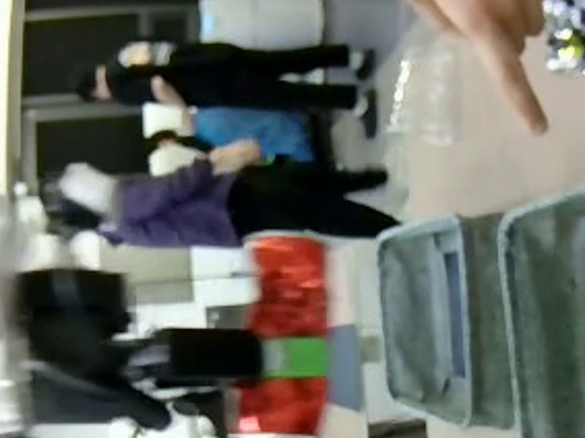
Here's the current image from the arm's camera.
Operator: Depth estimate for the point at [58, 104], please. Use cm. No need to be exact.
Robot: Roughly 602 cm.
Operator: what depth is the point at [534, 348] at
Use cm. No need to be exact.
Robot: Roughly 61 cm.
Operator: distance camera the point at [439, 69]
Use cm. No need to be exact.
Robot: Roughly 97 cm.
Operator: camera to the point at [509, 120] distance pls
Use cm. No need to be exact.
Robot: Roughly 79 cm.
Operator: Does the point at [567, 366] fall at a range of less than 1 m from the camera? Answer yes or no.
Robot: Yes.
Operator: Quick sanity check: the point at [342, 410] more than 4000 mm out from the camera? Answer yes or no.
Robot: No.
